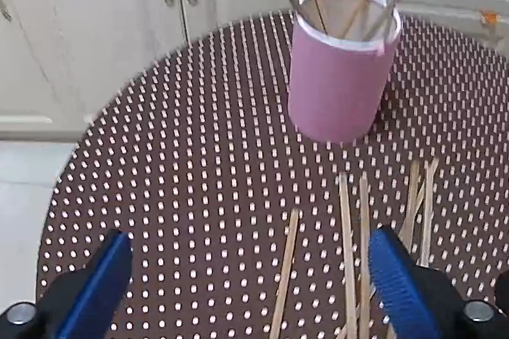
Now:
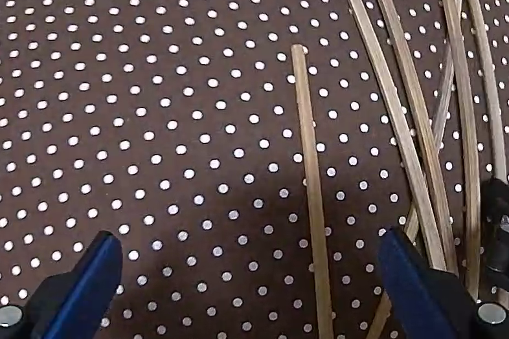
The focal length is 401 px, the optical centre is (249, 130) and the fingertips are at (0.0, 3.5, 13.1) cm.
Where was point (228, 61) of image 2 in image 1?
[250, 213]
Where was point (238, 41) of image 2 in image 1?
[260, 202]
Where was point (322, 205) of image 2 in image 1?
[283, 309]
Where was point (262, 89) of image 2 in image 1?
[266, 234]
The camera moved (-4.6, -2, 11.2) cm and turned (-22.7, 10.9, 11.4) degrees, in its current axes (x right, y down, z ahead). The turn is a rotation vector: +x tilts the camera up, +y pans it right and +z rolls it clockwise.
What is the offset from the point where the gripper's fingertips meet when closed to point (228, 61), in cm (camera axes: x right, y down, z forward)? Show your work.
Same point in image 1: (250, 213)
Lens distortion: small
Without the rotation = (250, 213) rotated by (22.7, -10.9, -11.4) degrees = (173, 59)
Parallax in x = 173 − 228 = -55 px
Pixels from centre = 173 − 249 = -76 px
Depth = (focal length × move right − pixels from centre × move ahead) ÷ parallax = (401 × (-4.6) − (-76) × 11.2) ÷ (-55) = (-1844.6 − (-851.2)) ÷ (-55) = -993.4 ÷ (-55) = 18.1 cm
Right of the camera = (x − centre x) × depth ÷ focal length = (228 − 249) × 18.1 ÷ 401 = -0.9 cm
Down from the camera = (y − centre y) × depth ÷ focal length = (61 − 130) × 18.1 ÷ 401 = -3.1 cm
From the fingertips = (right, down, depth) − fingertips = (-0.9, -3.1, 18.1) − (0.0, 3.5, 13.1) = (-0.9, -6.6, 5.0) cm
Between the fingers? no
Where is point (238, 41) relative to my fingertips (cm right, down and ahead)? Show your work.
Same point in image 1: (260, 202)
Lens distortion: small
Without the rotation = (260, 202) rotated by (22.7, -10.9, -11.4) degrees = (181, 46)
Parallax in x = 181 − 238 = -57 px
Pixels from centre = 181 − 249 = -68 px
Depth = (focal length × move right − pixels from centre × move ahead) ÷ parallax = (401 × (-4.6) − (-68) × 11.2) ÷ (-57) = (-1844.6 − (-761.6)) ÷ (-57) = -1083 ÷ (-57) = 19.0 cm
Right of the camera = (x − centre x) × depth ÷ focal length = (238 − 249) × 19.0 ÷ 401 = -0.5 cm
Down from the camera = (y − centre y) × depth ÷ focal length = (41 − 130) × 19.0 ÷ 401 = -4.2 cm
From the fingertips = (right, down, depth) − fingertips = (-0.5, -4.2, 19.0) − (0.0, 3.5, 13.1) = (-0.5, -7.7, 5.9) cm
Between the fingers? no
